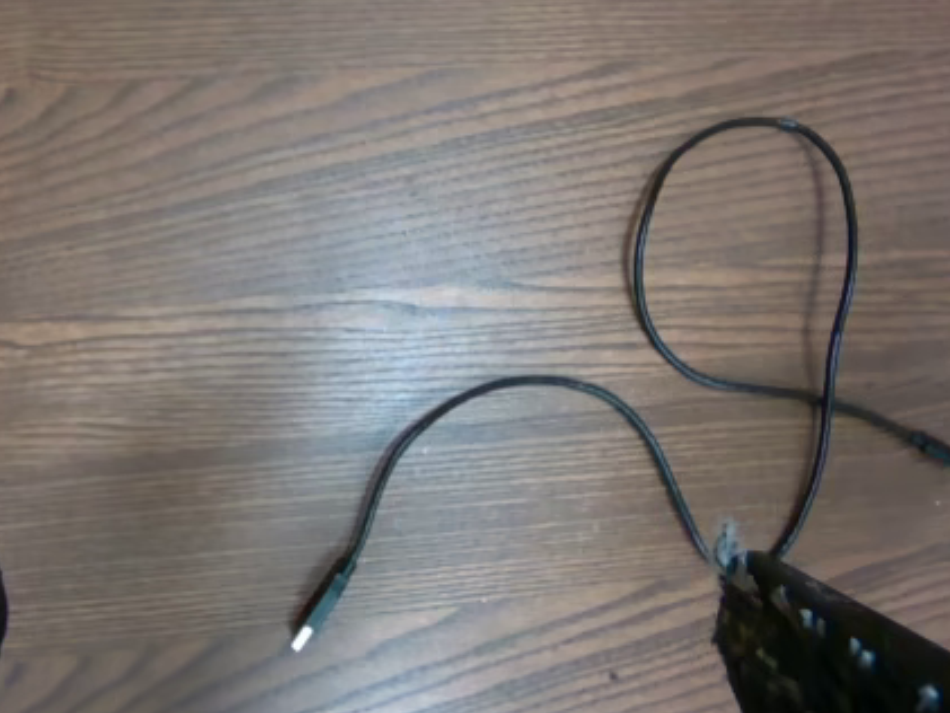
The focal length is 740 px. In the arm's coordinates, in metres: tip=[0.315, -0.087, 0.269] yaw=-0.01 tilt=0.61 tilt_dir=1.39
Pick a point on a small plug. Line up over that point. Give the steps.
Small plug: pixel (332, 585)
Going straight down, the gripper lands at: (296, 469)
Gap right in the image ≈ 0.019 m
Gap up in the image ≈ -0.055 m
Image right, in the arm's axes = (cos(yaw), sin(yaw)) = (cos(-0.01), sin(-0.01)) = (1.000, -0.010)
Image up, in the arm's axes = (-sin(yaw), cos(yaw)) = (0.010, 1.000)
Move = gap right × image right + gap up × image up = 0.019 × (1.000, -0.010) + (-0.055) × (0.010, 1.000) = (0.018, -0.055) m
Goal = tip + move = (0.315, -0.087) + (0.018, -0.055) = (0.333, -0.142) m
Distance to move = √(0.018² + (-0.055)²) = 0.058 m
Lined up before moving (within 0.02 m)? 0.058 ≥ 0.02, so no
